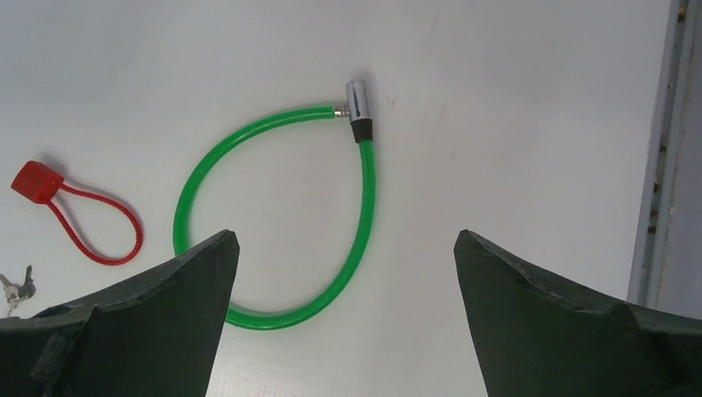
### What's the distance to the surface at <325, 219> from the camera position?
about 14.5 in

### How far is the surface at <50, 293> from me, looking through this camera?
about 15.0 in

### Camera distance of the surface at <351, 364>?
about 14.1 in

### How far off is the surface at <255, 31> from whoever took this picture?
about 15.3 in

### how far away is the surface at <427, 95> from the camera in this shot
about 14.7 in

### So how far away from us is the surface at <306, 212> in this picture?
about 14.6 in

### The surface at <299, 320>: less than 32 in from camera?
yes

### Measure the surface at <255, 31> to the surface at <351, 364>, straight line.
about 13.6 in

